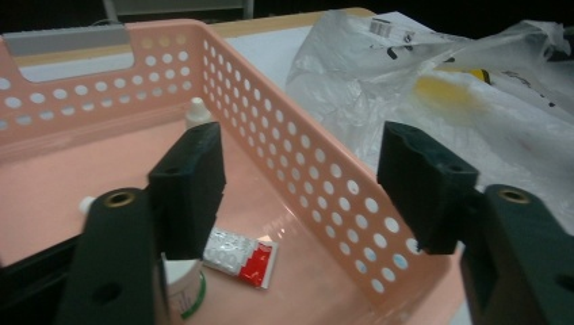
**Question:** Kindly provide the distance between the surface at (310, 248) and the white jar near (183, 285).
**Answer:** about 9.6 centimetres

**Question:** What's the camera depth reading for the white jar near (183, 285)?
**Answer:** about 14.8 centimetres

**Question:** distance from camera to the surface at (115, 58)?
**Answer:** about 35.6 centimetres

**Question:** Estimate depth: the surface at (38, 232).
**Answer:** about 19.3 centimetres

**Question:** How far is the surface at (420, 210) from me, looking through this camera?
**Answer:** about 8.3 centimetres

